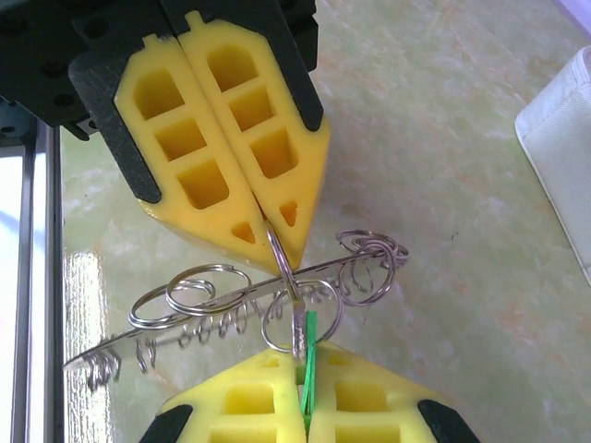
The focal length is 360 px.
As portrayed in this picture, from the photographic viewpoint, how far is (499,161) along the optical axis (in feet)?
1.29

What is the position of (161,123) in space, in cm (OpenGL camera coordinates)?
(-3.2, 2.3, -8.5)

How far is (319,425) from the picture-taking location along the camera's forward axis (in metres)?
0.06

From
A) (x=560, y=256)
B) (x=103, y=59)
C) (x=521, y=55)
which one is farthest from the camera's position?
(x=521, y=55)

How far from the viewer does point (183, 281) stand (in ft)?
0.91

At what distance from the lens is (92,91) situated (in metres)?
0.08

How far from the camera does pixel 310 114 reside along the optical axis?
90 millimetres

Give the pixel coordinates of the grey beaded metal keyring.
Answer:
[222, 309]

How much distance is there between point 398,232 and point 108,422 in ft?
0.88

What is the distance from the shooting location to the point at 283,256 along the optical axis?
90 mm

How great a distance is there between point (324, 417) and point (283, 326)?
0.730 feet

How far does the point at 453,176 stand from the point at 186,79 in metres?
0.34

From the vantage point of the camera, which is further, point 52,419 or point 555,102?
point 555,102

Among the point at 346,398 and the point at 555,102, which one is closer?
the point at 346,398

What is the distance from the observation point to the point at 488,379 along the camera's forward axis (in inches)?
11.15

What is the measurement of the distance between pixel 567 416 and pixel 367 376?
31.0cm

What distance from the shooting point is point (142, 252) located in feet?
0.95

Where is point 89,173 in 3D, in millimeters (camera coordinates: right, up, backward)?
(-183, 42, -312)
